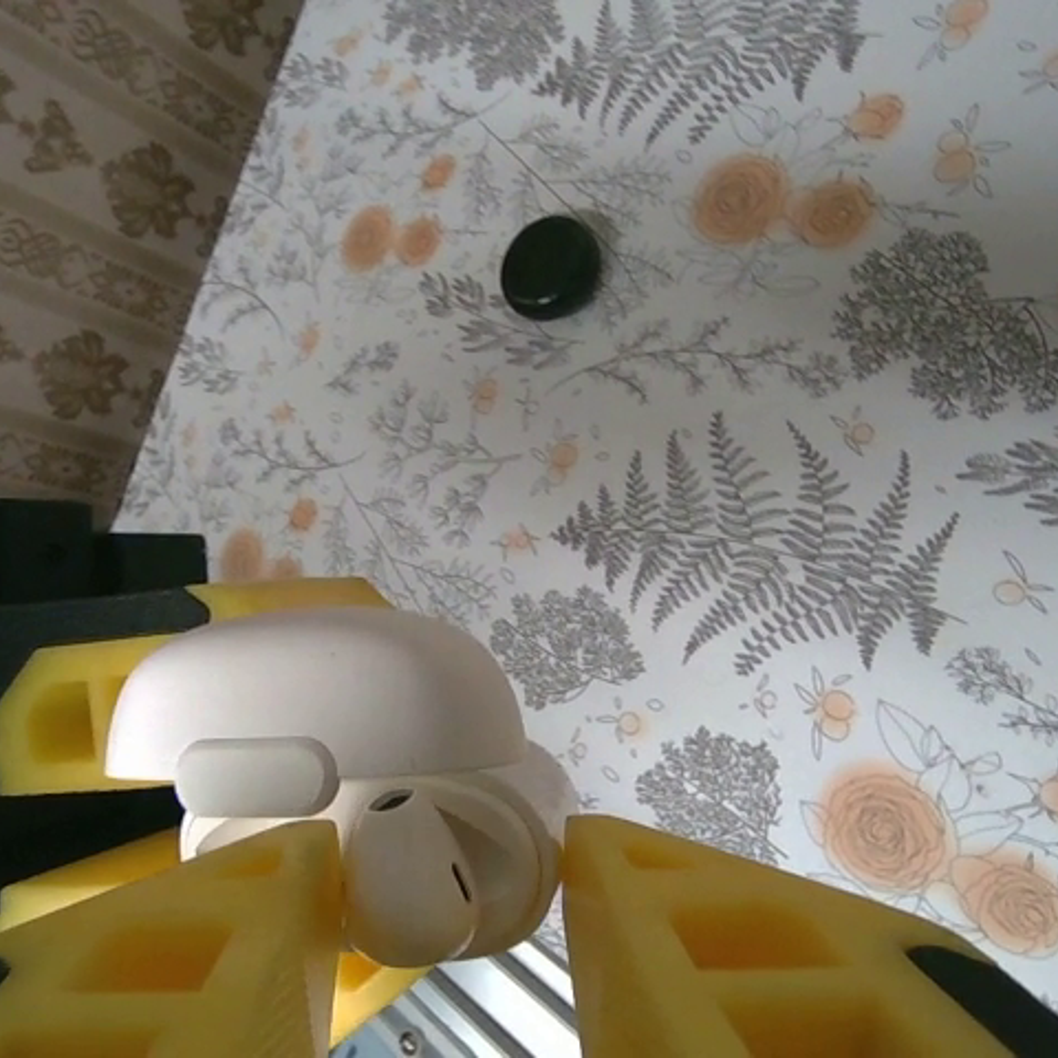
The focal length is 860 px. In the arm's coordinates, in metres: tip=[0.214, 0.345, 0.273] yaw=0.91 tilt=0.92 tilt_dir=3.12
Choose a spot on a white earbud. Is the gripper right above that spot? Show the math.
White earbud: pixel (408, 871)
Where the gripper would land: (451, 856)
Gap right in the image ≈ 0.004 m
Gap up in the image ≈ 0.000 m
Image right, in the arm's axes = (cos(yaw), sin(yaw)) = (cos(0.91), sin(0.91)) = (0.614, 0.790)
Image up, in the arm's axes = (-sin(yaw), cos(yaw)) = (-0.790, 0.614)
Move = gap right × image right + gap up × image up = 0.004 × (0.614, 0.790) + 0.000 × (-0.790, 0.614) = (0.002, 0.003) m
New position = tip + move = (0.214, 0.345) + (0.002, 0.003) = (0.216, 0.348) m
Distance to move = √(0.002² + 0.003²) = 0.004 m
Lined up (within 0.02 m)? 0.004 < 0.02, so yes
